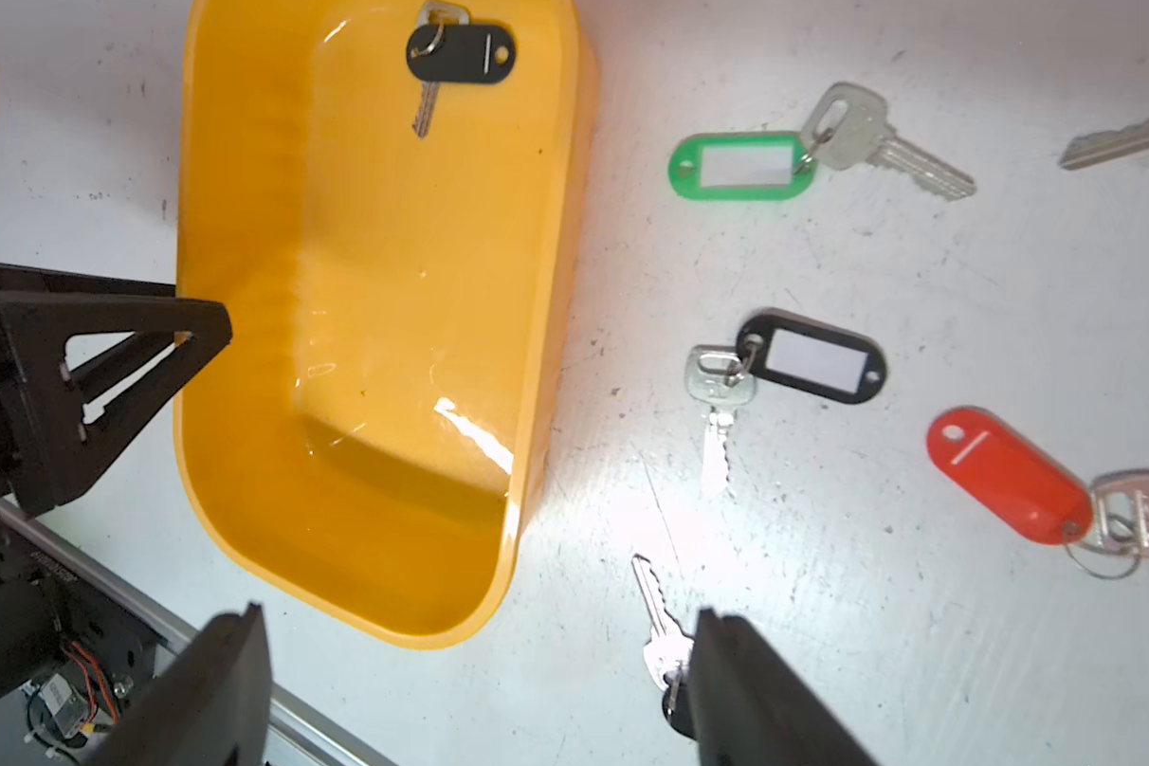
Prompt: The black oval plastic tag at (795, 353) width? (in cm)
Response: 2.3 centimeters

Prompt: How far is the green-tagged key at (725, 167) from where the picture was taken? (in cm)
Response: 23.4 centimeters

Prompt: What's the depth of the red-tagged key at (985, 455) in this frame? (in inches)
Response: 8.3 inches

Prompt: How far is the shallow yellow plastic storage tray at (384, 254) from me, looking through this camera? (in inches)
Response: 11.9 inches

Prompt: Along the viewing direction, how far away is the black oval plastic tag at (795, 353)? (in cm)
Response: 23.1 centimeters

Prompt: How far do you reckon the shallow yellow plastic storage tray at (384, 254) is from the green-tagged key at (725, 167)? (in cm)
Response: 15.5 centimeters

